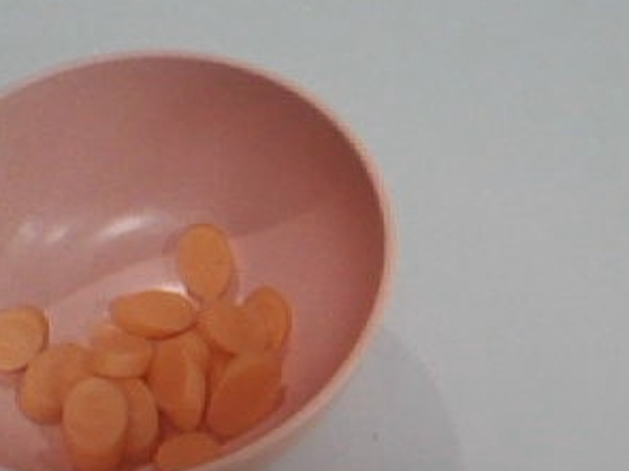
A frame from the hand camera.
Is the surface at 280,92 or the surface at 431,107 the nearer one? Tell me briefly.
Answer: Closer: the surface at 280,92
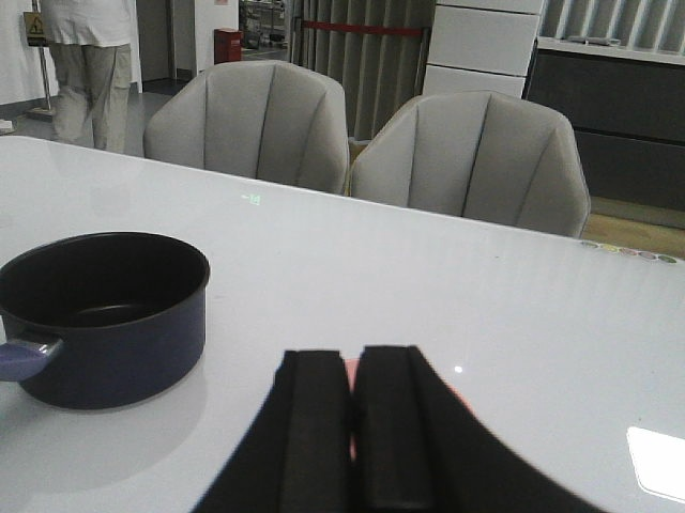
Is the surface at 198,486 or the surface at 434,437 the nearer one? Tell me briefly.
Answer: Closer: the surface at 434,437
